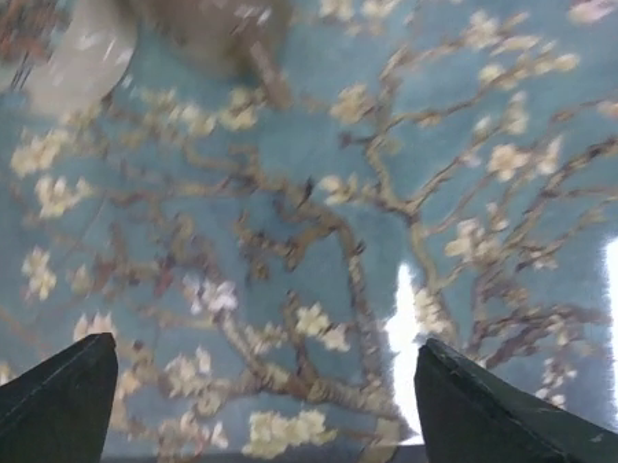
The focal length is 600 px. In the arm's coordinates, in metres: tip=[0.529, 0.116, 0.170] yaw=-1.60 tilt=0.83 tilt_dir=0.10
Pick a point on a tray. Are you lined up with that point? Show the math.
Tray: pixel (530, 188)
Where the gripper would land if lowered vertically: (299, 304)
Error right in the image ≈ 0.103 m
Error up in the image ≈ 0.053 m
Image right, in the arm's axes = (cos(yaw), sin(yaw)) = (cos(-1.60), sin(-1.60)) = (-0.029, -1.000)
Image up, in the arm's axes = (-sin(yaw), cos(yaw)) = (1.000, -0.029)
Move = error right × image right + error up × image up = 0.103 × (-0.029, -1.000) + 0.053 × (1.000, -0.029) = (0.050, -0.105) m
New position = tip + move = (0.529, 0.116) + (0.050, -0.105) = (0.579, 0.011) m
Distance to move = √(0.050² + (-0.105)²) = 0.116 m
Lined up (within 0.02 m)? 0.116 ≥ 0.02, so no
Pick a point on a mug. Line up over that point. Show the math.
Mug: pixel (8, 19)
Where the gripper would land if lowered vertically: (299, 304)
Error right in the image ≈ -0.092 m
Error up in the image ≈ 0.104 m
Image right, in the arm's axes = (cos(yaw), sin(yaw)) = (cos(-1.60), sin(-1.60)) = (-0.029, -1.000)
Image up, in the arm's axes = (-sin(yaw), cos(yaw)) = (1.000, -0.029)
Move = error right × image right + error up × image up = -0.092 × (-0.029, -1.000) + 0.104 × (1.000, -0.029) = (0.107, 0.089) m
New position = tip + move = (0.529, 0.116) + (0.107, 0.089) = (0.636, 0.205) m
Distance to move = √(0.107² + 0.089²) = 0.139 m
Lined up before the move (within 0.02 m)? 0.139 ≥ 0.02, so no
